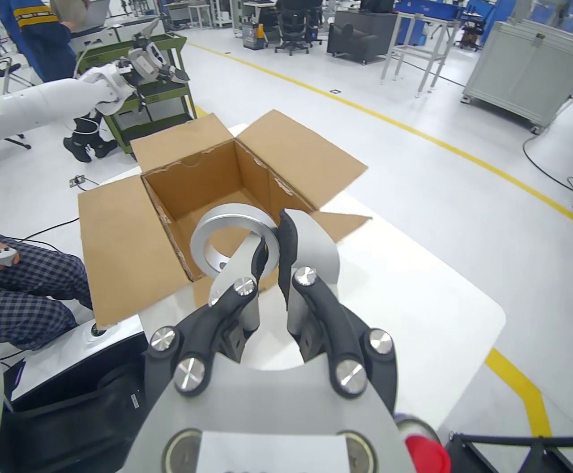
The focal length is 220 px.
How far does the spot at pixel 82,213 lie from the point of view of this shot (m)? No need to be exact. Maybe 0.37m.
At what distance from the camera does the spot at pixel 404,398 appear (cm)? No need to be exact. The depth is 33cm.
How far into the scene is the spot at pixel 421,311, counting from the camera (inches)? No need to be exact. The camera is 16in from the spot at pixel 421,311.
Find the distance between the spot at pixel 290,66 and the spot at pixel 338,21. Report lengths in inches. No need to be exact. 45in
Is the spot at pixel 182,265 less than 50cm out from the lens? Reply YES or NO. YES.
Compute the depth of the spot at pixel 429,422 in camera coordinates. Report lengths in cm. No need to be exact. About 31cm.
